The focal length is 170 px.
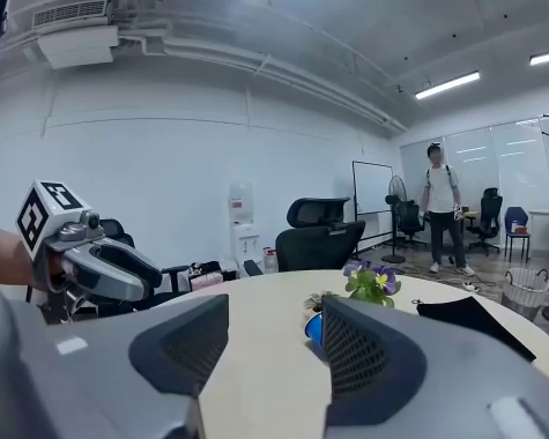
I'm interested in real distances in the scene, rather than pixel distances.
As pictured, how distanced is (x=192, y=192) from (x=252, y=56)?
171.7 cm

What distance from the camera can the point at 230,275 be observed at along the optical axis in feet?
4.949

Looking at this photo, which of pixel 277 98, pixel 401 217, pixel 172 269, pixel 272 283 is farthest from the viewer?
pixel 401 217

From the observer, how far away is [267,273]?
6.709ft

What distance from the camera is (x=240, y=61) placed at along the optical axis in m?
1.596

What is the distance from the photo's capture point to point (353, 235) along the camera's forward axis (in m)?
0.857

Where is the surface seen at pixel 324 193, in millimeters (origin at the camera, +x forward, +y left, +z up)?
(2733, -806, 420)

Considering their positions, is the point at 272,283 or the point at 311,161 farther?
the point at 311,161

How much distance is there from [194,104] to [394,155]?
15.256ft

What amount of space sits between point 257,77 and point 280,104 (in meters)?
0.551

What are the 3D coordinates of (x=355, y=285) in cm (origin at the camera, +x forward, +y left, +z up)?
(33.0, -16.7, -13.9)

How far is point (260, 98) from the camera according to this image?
2210 millimetres

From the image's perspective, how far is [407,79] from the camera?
241.0cm

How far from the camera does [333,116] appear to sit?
291.0cm

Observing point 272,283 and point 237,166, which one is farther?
point 237,166

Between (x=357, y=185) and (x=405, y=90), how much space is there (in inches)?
79.22

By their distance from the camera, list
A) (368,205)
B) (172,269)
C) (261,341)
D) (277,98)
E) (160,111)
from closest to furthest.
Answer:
(261,341) < (172,269) < (160,111) < (277,98) < (368,205)

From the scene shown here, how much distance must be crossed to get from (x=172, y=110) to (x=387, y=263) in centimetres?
377.4

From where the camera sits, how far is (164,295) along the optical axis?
3.772 ft

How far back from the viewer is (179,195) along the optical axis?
1763 millimetres

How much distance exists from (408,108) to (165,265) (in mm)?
5801

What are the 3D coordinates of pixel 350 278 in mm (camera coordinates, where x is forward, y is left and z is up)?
(338, -159, -126)

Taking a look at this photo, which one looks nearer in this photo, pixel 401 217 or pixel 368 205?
pixel 368 205
